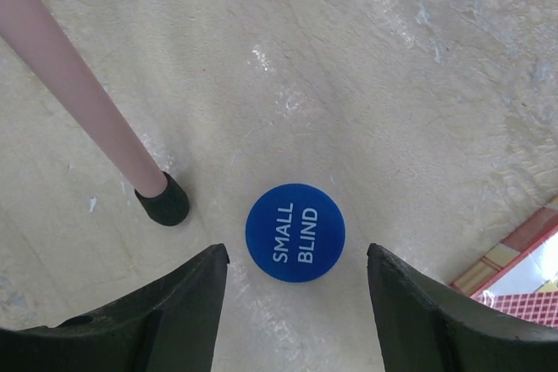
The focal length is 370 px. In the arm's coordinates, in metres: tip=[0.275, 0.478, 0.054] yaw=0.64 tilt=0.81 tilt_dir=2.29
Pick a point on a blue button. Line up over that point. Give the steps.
Blue button: pixel (295, 222)
Spot straight below the gripper: (300, 261)
Error right in the image ~ -0.002 m
Error up in the image ~ 0.019 m
Image right, in the arm's axes = (cos(yaw), sin(yaw)) = (cos(0.64), sin(0.64)) = (0.802, 0.597)
Image up, in the arm's axes = (-sin(yaw), cos(yaw)) = (-0.597, 0.802)
Move = error right * image right + error up * image up = -0.002 * (0.802, 0.597) + 0.019 * (-0.597, 0.802) = (-0.013, 0.014) m
Target = tip + move = (0.275, 0.478) + (-0.013, 0.014) = (0.262, 0.492) m
Distance to move = sqrt((-0.013)**2 + 0.014**2) = 0.019 m
Lined up already (within 0.02 m)? 0.019 < 0.02, so yes
